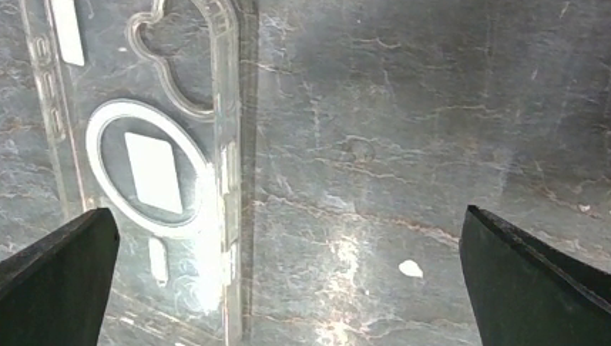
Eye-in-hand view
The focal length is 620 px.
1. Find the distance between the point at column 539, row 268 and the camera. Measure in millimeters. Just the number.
104
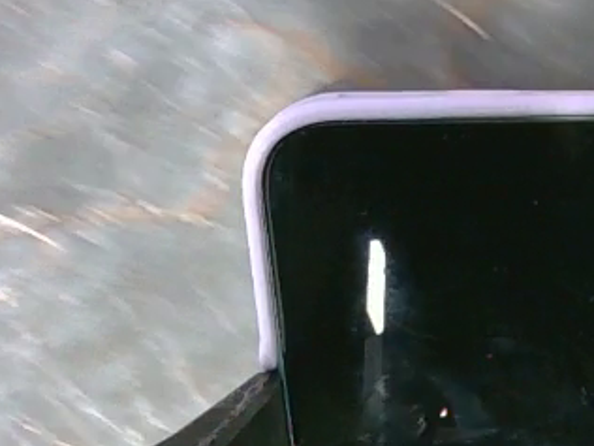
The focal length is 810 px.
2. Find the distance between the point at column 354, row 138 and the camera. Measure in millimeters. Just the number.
139
